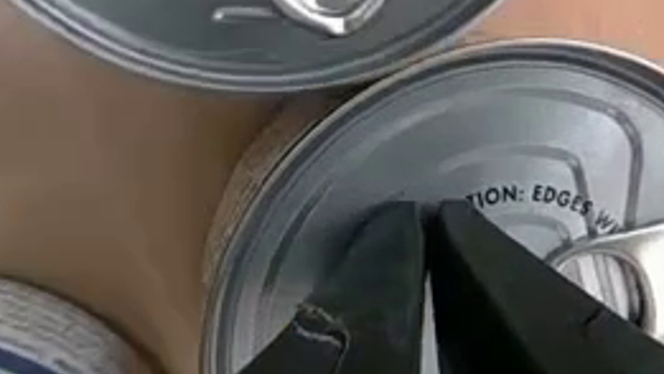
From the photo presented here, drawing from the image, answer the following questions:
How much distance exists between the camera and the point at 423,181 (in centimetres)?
10.4

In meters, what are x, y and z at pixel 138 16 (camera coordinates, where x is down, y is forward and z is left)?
(-0.019, 0.091, 0.021)

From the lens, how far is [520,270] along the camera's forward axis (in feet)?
0.276

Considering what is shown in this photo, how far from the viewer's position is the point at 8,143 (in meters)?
0.123

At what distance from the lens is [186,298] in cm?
13.3

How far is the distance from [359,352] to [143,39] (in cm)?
4.4

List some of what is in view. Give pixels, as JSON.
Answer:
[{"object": "silver pull-ring tin", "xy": [545, 131]}]

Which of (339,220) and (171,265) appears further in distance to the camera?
(171,265)

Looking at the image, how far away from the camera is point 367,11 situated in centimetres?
8.8

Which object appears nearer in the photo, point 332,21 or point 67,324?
point 332,21

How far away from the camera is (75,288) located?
13.0 cm

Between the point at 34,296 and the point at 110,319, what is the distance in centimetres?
1.2

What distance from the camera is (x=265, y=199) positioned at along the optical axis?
0.102 metres

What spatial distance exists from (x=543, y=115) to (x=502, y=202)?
12 millimetres

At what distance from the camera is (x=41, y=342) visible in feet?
0.383

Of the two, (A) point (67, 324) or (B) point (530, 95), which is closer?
(B) point (530, 95)

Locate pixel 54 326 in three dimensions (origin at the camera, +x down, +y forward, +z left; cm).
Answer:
(2.0, 12.1, 3.9)
